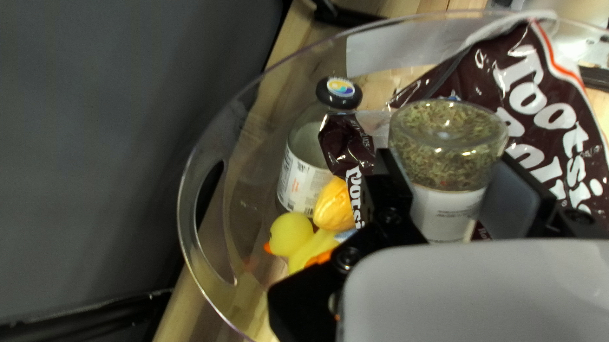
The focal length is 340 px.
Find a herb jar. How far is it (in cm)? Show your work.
Location: (447, 132)
Edge pixels: (391, 150), (486, 186)
Size in the image = √((486 - 391)² + (186 - 150)²) = 102 px
Actual size ≈ 3.9 cm
Distance = focal length · actual size / size in the image = 340 · 3.9 / 102 = 13.0 cm
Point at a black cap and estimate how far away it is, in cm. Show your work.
Location: (337, 90)
Edge pixels: (316, 88), (362, 97)
Size in the image = √((362 - 316)² + (97 - 88)²) = 47 px
Actual size ≈ 4.1 cm
Distance = focal length · actual size / size in the image = 340 · 4.1 / 47 = 29.7 cm
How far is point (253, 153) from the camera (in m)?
0.341
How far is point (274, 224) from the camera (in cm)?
34.7
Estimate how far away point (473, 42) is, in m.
0.280
